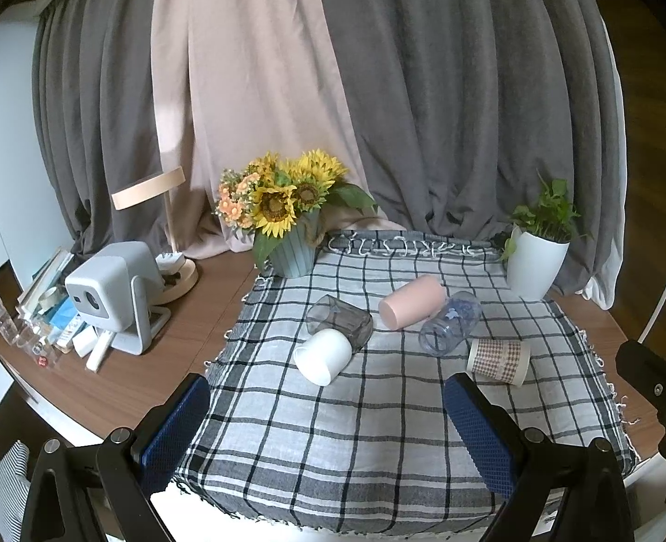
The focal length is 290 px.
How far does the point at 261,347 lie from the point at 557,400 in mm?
505

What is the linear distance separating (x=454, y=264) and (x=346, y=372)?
0.42 meters

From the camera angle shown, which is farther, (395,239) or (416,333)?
(395,239)

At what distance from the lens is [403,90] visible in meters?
0.49

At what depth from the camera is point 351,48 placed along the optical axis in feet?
1.62

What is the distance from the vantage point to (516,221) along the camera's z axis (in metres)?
0.48

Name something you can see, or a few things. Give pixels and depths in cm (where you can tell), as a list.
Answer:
- grey projector (114, 295): 37.6 cm
- white mug (323, 356): 37.0 cm
- white plant pot (537, 267): 48.5 cm
- clear blue-patterned cup (450, 321)
- checked cloth (330, 444): 31.0 cm
- checked paper cup (500, 361): 34.4 cm

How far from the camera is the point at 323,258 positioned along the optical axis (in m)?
0.72

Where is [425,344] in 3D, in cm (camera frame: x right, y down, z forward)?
(14.8, 11.4, 42.6)

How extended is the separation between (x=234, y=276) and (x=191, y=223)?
0.25m

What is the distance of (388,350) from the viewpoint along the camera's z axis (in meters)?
0.45

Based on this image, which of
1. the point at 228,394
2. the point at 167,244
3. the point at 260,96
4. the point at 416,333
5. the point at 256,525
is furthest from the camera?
the point at 167,244

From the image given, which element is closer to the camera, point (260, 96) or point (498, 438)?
point (498, 438)

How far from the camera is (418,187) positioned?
631 mm

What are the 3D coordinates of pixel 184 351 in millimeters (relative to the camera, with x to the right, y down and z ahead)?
(-273, 144, 460)

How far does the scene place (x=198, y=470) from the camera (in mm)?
268

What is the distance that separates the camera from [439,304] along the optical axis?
478 mm

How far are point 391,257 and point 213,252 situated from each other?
498mm
